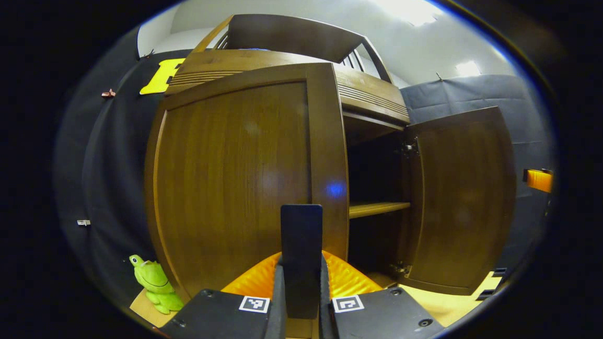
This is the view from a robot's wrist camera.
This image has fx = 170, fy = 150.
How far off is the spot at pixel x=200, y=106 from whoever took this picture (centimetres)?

17.9 centimetres, roughly.

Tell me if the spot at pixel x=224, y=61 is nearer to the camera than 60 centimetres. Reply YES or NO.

YES.

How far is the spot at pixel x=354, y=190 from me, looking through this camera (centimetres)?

The spot at pixel x=354, y=190 sits about 62.1 centimetres away.

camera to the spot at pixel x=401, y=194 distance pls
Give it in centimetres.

40.3 centimetres.

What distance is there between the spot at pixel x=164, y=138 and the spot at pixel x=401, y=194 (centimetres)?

Straight line: 54.7 centimetres.

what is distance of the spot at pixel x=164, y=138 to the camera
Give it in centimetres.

Its depth is about 18.6 centimetres.

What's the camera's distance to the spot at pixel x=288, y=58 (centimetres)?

29.0 centimetres, roughly.

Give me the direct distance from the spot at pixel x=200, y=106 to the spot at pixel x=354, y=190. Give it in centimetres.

Best guess: 58.7 centimetres.

